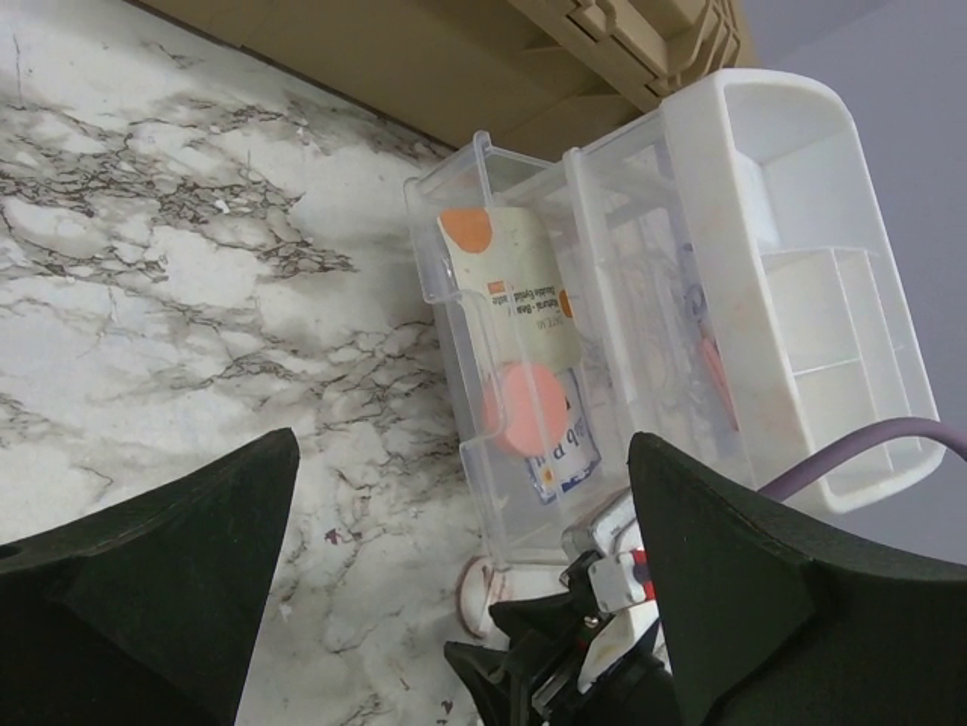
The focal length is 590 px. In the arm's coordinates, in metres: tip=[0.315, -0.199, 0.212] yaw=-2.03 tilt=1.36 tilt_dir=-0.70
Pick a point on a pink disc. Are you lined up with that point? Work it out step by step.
Pink disc: at (529, 409)
Where the gripper would land if lowered vertically: (162, 519)
Offset right in the image ≈ 0.158 m
Offset up in the image ≈ 0.070 m
Image right, in the arm's axes = (cos(yaw), sin(yaw)) = (cos(-2.03), sin(-2.03)) = (-0.443, -0.896)
Image up, in the arm's axes = (-sin(yaw), cos(yaw)) = (0.896, -0.443)
Move = offset right × image right + offset up × image up = 0.158 × (-0.443, -0.896) + 0.070 × (0.896, -0.443) = (-0.007, -0.173) m
Target = tip + move = (0.315, -0.199) + (-0.007, -0.173) = (0.308, -0.372) m
Length of the move = √((-0.007)² + (-0.173)²) = 0.173 m
Lined up (within 0.02 m)? 0.173 ≥ 0.02, so no
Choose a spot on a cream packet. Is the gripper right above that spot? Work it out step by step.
Cream packet: at (506, 303)
Where the gripper would land if lowered vertically: (162, 519)
Offset right in the image ≈ 0.134 m
Offset up in the image ≈ 0.129 m
Image right, in the arm's axes = (cos(yaw), sin(yaw)) = (cos(-2.03), sin(-2.03)) = (-0.443, -0.896)
Image up, in the arm's axes = (-sin(yaw), cos(yaw)) = (0.896, -0.443)
Move = offset right × image right + offset up × image up = 0.134 × (-0.443, -0.896) + 0.129 × (0.896, -0.443) = (0.056, -0.177) m
Target = tip + move = (0.315, -0.199) + (0.056, -0.177) = (0.371, -0.376) m
Length of the move = √(0.056² + (-0.177)²) = 0.186 m
Lined up (within 0.02 m)? 0.186 ≥ 0.02, so no
